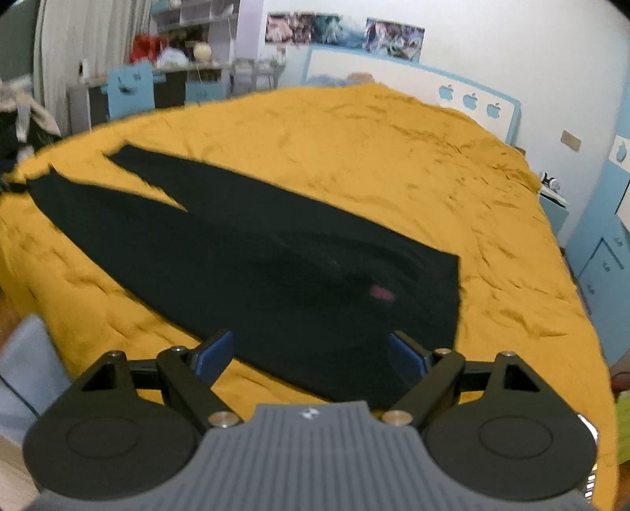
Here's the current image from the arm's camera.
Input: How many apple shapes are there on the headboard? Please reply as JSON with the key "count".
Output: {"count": 3}
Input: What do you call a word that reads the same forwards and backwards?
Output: A palindrome
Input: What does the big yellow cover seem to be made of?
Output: Soft woven fabric
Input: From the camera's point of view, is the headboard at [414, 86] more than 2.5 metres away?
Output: no
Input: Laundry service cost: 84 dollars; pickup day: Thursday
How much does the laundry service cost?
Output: The laundry service costs 84 dollars.
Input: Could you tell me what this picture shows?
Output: A pair of black pants lies spread out on a bed with a yellow cover, with a gripper in the foreground and blue and white furniture around the room.
